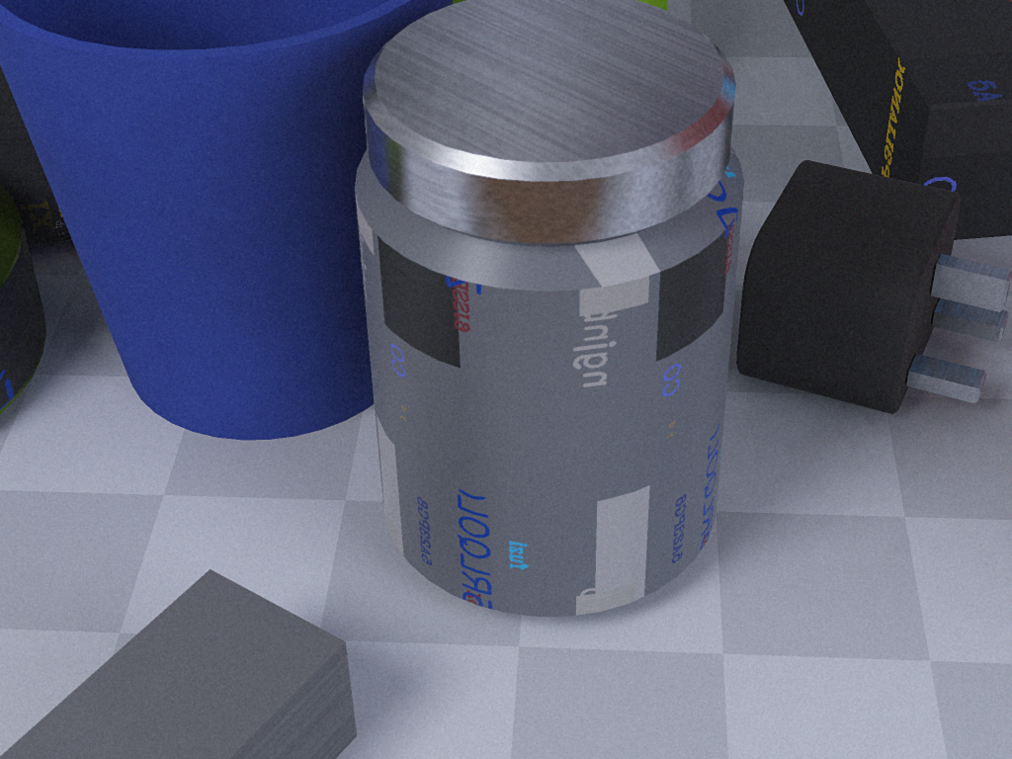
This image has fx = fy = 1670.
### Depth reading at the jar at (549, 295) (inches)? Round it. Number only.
10

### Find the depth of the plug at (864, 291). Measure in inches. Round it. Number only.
13

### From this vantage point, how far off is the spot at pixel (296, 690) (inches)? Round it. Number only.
10

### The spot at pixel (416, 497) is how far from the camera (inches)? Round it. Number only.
12

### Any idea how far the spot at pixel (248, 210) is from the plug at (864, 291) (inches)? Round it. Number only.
5

